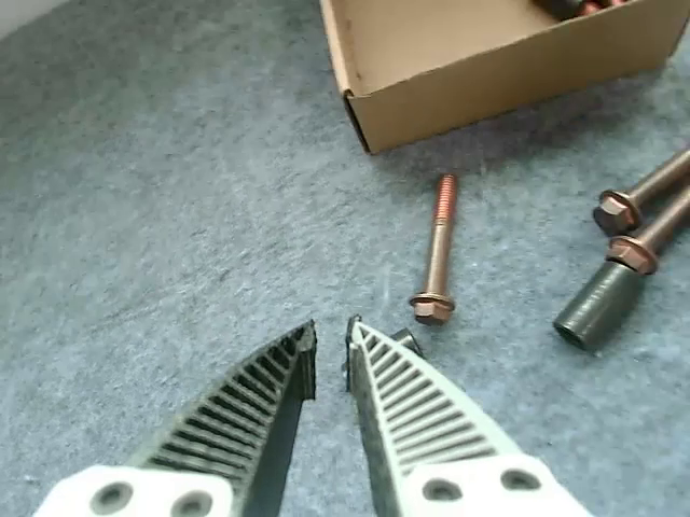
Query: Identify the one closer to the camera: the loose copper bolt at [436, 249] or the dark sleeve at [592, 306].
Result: dark sleeve
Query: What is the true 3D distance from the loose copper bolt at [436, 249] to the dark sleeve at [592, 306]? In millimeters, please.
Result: 68
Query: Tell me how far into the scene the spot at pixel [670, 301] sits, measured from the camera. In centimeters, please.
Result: 19.6
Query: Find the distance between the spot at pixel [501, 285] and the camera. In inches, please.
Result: 8.6
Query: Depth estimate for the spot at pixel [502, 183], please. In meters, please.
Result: 0.234
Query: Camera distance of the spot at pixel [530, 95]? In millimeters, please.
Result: 236
